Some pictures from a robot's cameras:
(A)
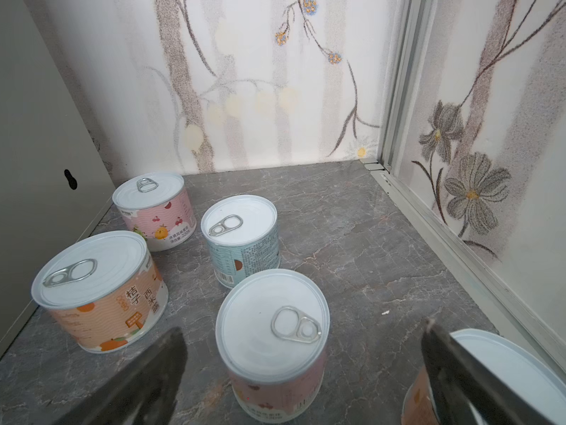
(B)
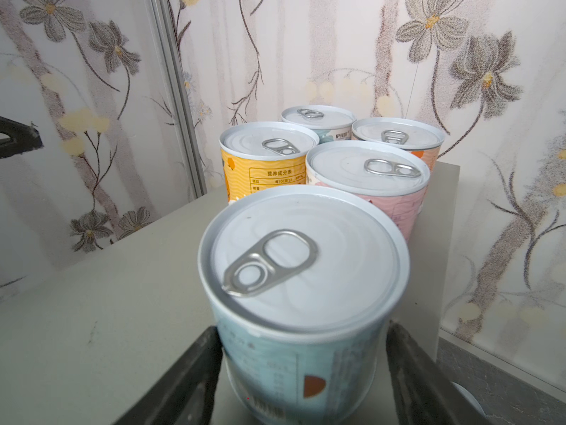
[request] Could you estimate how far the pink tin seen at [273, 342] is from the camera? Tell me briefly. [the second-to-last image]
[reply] Estimated at 154 millimetres.
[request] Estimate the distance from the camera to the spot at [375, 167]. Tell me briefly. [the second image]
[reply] About 145 millimetres.
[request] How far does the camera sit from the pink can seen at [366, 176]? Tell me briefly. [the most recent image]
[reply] Looks like 134 millimetres.
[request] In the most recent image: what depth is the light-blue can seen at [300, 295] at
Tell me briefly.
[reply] Roughly 73 millimetres.
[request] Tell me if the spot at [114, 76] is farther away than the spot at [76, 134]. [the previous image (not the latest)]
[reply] Yes
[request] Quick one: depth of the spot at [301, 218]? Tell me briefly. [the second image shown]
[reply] I'd say 102 millimetres.
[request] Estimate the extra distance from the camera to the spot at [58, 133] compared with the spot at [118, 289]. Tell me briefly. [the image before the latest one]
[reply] Depth difference is 111 millimetres.
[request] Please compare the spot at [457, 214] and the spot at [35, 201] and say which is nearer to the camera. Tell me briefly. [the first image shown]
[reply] The spot at [35, 201], by the look of it.
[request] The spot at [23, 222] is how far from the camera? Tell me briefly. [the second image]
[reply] Looks like 554 millimetres.
